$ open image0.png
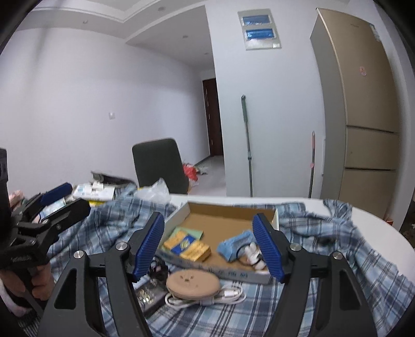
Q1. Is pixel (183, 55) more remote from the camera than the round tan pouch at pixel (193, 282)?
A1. yes

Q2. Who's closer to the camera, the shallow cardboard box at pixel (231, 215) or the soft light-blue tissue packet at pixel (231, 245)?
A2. the soft light-blue tissue packet

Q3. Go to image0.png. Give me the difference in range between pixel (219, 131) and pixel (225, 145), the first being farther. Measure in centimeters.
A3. 263.3 centimetres

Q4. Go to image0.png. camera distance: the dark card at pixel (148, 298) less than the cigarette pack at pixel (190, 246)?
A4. yes

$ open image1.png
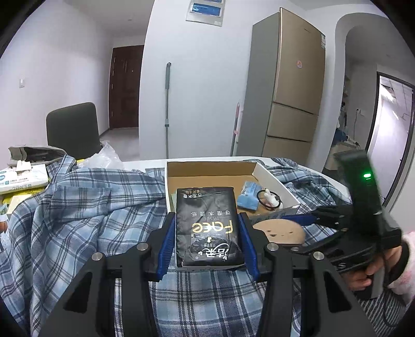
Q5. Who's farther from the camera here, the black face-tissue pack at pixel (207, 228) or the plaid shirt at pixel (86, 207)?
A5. the plaid shirt

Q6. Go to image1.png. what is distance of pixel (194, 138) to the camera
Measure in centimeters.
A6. 143.3 centimetres

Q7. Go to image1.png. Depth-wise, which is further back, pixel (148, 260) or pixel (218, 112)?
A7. pixel (218, 112)

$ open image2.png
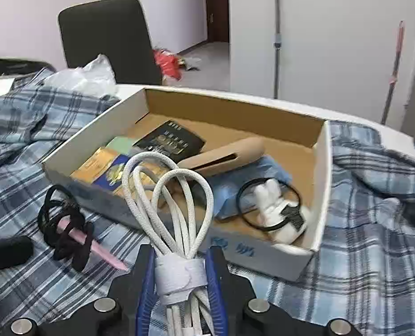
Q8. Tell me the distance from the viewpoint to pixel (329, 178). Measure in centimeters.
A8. 20.6 centimetres

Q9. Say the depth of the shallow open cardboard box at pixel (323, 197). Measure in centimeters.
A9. 19.3 centimetres

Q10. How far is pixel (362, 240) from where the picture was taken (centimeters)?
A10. 19.8 centimetres

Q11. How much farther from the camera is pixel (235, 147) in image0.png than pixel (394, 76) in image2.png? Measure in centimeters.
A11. 63.2 centimetres

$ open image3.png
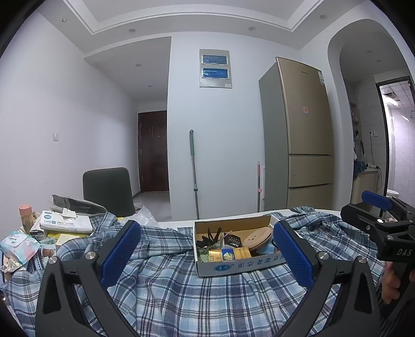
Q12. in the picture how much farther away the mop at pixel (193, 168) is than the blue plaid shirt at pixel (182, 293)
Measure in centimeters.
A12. 125.2 centimetres

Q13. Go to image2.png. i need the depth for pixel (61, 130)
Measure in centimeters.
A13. 31.5 centimetres

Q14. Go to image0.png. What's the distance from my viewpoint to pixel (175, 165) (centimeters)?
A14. 118.8 centimetres

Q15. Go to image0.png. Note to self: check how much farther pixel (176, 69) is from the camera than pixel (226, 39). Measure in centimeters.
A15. 165.9 centimetres

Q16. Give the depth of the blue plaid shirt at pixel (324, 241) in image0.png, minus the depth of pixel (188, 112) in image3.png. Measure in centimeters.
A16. -118.3 centimetres

